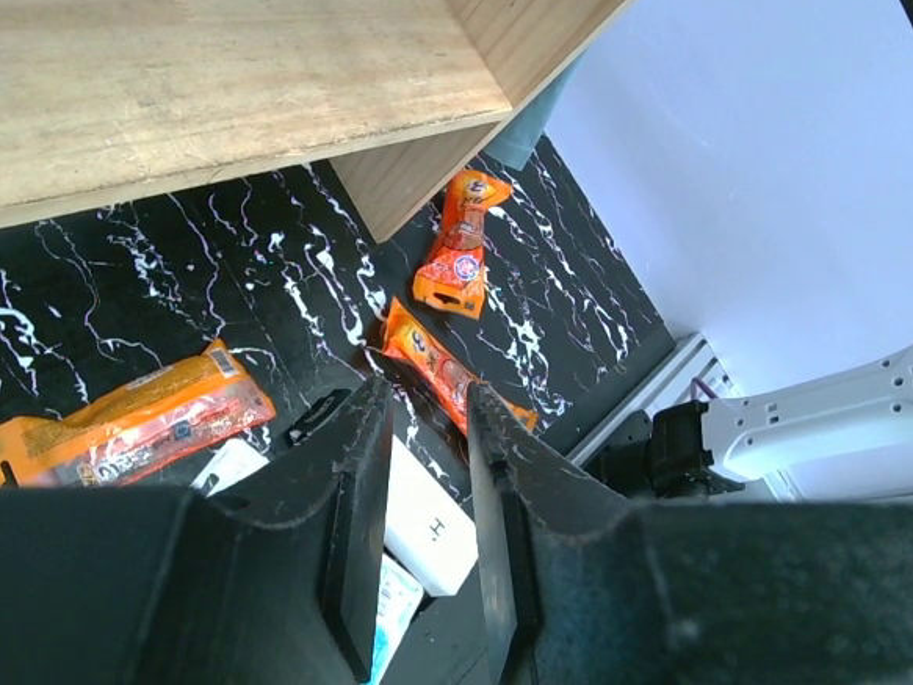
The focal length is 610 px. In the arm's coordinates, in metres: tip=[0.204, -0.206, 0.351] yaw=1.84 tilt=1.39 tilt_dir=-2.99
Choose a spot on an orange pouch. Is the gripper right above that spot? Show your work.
Orange pouch: at (199, 402)
Going straight down, the gripper lands at: (157, 546)
Error right in the image ≈ 0.003 m
Error up in the image ≈ 0.093 m
Image right, in the arm's axes = (cos(yaw), sin(yaw)) = (cos(1.84), sin(1.84)) = (-0.266, 0.964)
Image up, in the arm's axes = (-sin(yaw), cos(yaw)) = (-0.964, -0.266)
Move = error right * image right + error up * image up = 0.003 * (-0.266, 0.964) + 0.093 * (-0.964, -0.266) = (-0.090, -0.022) m
Target = tip + move = (0.204, -0.206) + (-0.090, -0.022) = (0.114, -0.228) m
Length of the move = sqrt((-0.090)^2 + (-0.022)^2) = 0.093 m
Lined up (within 0.02 m)? 0.093 >= 0.02, so no
